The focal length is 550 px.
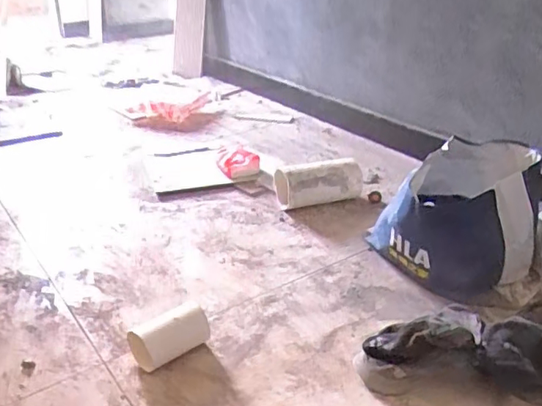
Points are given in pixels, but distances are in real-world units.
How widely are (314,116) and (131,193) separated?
0.564m

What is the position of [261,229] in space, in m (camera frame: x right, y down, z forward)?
(-0.022, 0.059, 1.263)

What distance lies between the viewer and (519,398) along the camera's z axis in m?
0.806

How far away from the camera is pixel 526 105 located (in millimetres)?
1284

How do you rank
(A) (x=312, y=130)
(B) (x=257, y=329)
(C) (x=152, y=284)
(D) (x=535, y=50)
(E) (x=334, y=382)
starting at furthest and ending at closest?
(A) (x=312, y=130) → (D) (x=535, y=50) → (C) (x=152, y=284) → (B) (x=257, y=329) → (E) (x=334, y=382)

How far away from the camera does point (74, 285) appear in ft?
3.569

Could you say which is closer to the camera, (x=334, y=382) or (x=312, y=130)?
(x=334, y=382)

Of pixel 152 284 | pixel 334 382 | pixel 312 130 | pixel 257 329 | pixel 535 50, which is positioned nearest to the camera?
pixel 334 382

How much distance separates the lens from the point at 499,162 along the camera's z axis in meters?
1.140

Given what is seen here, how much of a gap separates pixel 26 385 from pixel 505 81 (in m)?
1.192

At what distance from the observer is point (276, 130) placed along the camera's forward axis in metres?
1.663

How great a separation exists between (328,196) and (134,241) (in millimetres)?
451

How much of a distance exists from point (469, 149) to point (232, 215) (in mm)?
541

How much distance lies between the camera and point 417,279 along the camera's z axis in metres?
1.059

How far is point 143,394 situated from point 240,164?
2.269 feet

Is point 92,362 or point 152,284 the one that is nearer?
point 92,362

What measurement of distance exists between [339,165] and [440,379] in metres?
0.555

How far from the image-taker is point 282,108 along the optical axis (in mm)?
1582

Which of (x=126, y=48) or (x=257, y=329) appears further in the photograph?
(x=126, y=48)

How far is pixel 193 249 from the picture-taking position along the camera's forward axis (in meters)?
1.204

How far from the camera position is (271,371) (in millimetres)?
911

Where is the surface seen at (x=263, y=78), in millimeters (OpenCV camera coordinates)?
(-20, -334, 1480)

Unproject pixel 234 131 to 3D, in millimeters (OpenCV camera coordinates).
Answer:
(-111, -215, 1664)
